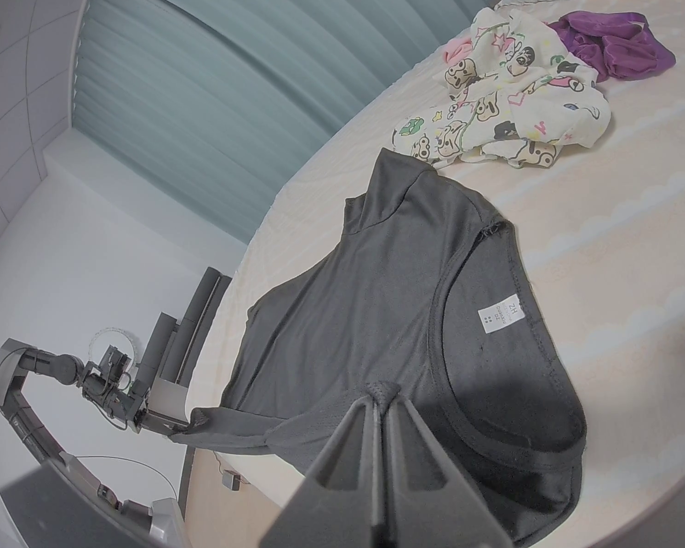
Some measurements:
Which one is more in the foreground, pixel (x=361, y=122) or pixel (x=277, y=125)?
A) pixel (x=277, y=125)
B) pixel (x=361, y=122)
B) pixel (x=361, y=122)
From the viewpoint of this shot, is pixel (x=425, y=215) under 30 cm away?
A) No
B) Yes
B) Yes
Pixel (x=315, y=263) vs pixel (x=201, y=280), which is nearer the lens?
A) pixel (x=201, y=280)
B) pixel (x=315, y=263)
B) pixel (x=315, y=263)
Please identify which of pixel (x=358, y=345) and pixel (x=314, y=156) is nearest the camera.
A) pixel (x=314, y=156)
B) pixel (x=358, y=345)
B) pixel (x=358, y=345)
Work out how far pixel (x=201, y=280) is from pixel (x=361, y=122).
A) 68.6 cm
B) 121.9 cm
C) 216.6 cm
D) 384.9 cm
C) 216.6 cm
How far apart, point to point, are pixel (x=277, y=125) and pixel (x=314, y=156)?
A) 55.1 cm
B) 103.2 cm
A) 55.1 cm
